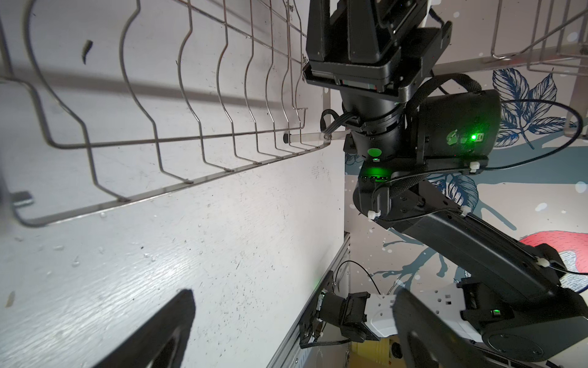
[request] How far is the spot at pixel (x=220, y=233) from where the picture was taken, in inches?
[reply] 9.8
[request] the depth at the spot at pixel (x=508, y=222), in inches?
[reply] 22.1
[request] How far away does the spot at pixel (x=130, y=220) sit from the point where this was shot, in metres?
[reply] 0.166
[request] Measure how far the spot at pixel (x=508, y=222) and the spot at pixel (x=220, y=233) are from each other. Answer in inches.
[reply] 29.3
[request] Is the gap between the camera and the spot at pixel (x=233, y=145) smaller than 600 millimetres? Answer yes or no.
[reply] Yes
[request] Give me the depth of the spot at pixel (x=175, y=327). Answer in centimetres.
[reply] 7.9
